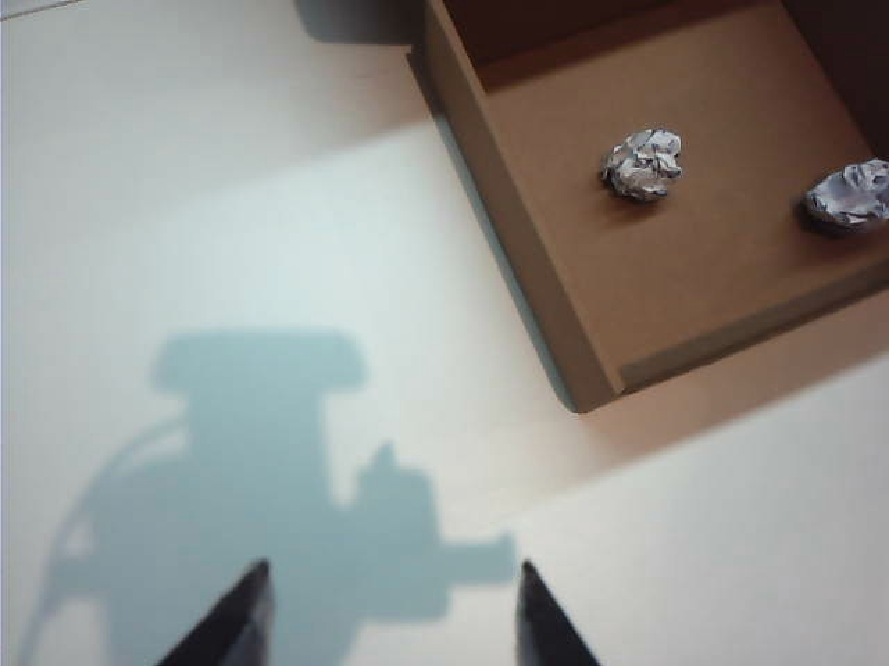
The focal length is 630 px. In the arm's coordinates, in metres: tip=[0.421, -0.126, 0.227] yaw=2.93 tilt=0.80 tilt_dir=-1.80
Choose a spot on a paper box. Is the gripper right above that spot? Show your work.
Paper box: pixel (556, 278)
Spot straight below the gripper: (423, 547)
Gap right in the image ≈ 0.049 m
Gap up in the image ≈ 0.102 m
Image right, in the arm's axes = (cos(yaw), sin(yaw)) = (cos(2.93), sin(2.93)) = (-0.978, 0.210)
Image up, in the arm's axes = (-sin(yaw), cos(yaw)) = (-0.210, -0.978)
Move = gap right × image right + gap up × image up = 0.049 × (-0.978, 0.210) + 0.102 × (-0.210, -0.978) = (-0.069, -0.089) m
Goal = tip + move = (0.421, -0.126) + (-0.069, -0.089) = (0.352, -0.215) m
Distance to move = √((-0.069)² + (-0.089)²) = 0.113 m
Lined up (within 0.02 m)? 0.113 ≥ 0.02, so no
